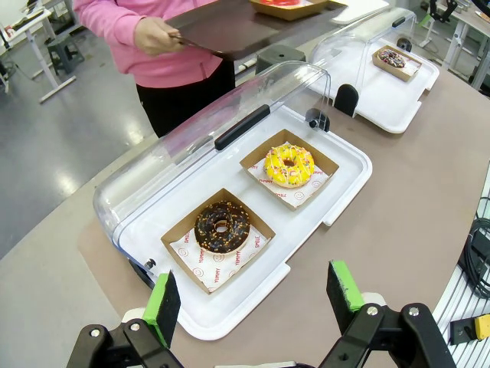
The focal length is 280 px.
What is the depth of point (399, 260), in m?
0.430
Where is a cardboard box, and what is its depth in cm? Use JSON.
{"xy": [285, 136], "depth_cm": 56.1}
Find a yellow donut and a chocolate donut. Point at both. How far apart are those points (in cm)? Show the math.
Yellow donut: pixel (289, 165), depth ~ 51.9 cm
Chocolate donut: pixel (223, 214), depth ~ 46.3 cm
Difference in the image plane ~ 14.8 cm
Depth difference = 51.9 - 46.3 = 5.6 cm
Total distance = sqrt(difference in the image plane**2 + depth difference**2) = sqrt(14.8**2 + 5.6**2) = 15.8 cm
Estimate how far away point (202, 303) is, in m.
0.408
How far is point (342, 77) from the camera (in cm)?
59.7
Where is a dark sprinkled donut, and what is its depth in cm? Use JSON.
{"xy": [388, 57], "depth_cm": 71.0}
